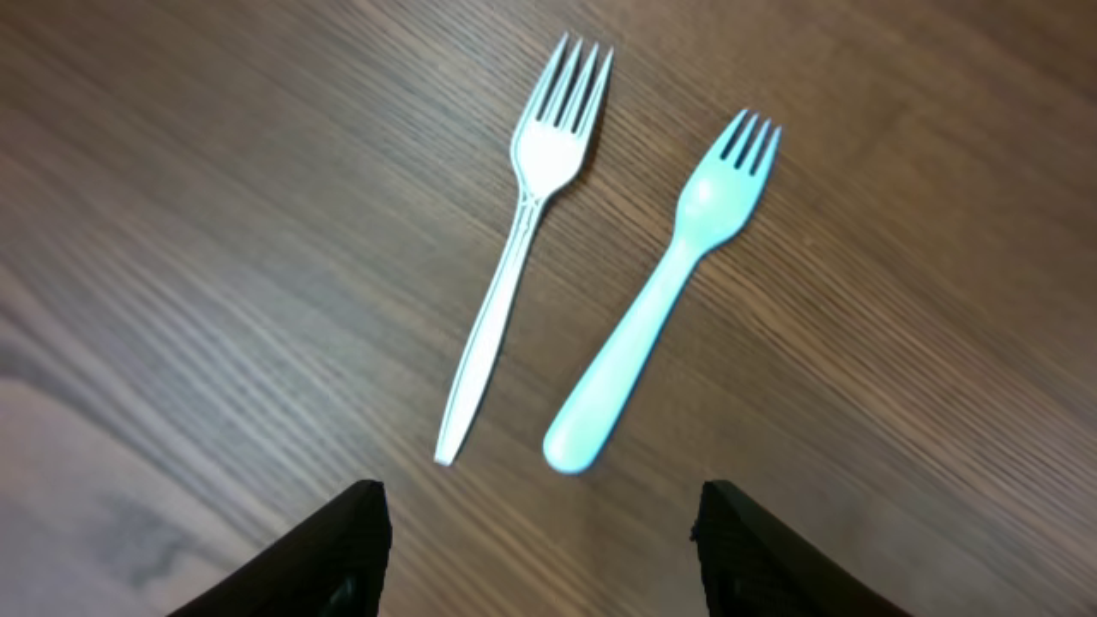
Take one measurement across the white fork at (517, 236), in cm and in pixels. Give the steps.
Physical span ≈ 17.5 cm
Edges: (440, 461), (580, 54)
Span in pixels = √((580 − 440)² + (461 − 54)²) = 430 px
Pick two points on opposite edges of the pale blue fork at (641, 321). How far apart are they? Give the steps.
Physical span ≈ 16.0 cm
Edges: (552, 465), (767, 120)
Span in pixels = √((767 − 552)² + (465 − 120)²) = 407 px
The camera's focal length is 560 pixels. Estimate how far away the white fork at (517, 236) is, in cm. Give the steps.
Depth = focal length × physical span / span in pixels = 560 × 17.5 / 430 = 22.8 cm
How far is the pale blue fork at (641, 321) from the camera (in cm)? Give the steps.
Depth = focal length × physical span / span in pixels = 560 × 16.0 / 407 = 22.0 cm
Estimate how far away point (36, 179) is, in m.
0.241
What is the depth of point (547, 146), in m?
0.209
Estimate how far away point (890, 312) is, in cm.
21.6
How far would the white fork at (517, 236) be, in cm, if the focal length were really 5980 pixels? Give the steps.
Depth = focal length × physical span / span in pixels = 5980 × 17.5 / 430 = 243.4 cm
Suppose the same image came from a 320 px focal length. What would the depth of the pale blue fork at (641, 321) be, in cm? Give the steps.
Depth = focal length × physical span / span in pixels = 320 × 16.0 / 407 = 12.6 cm
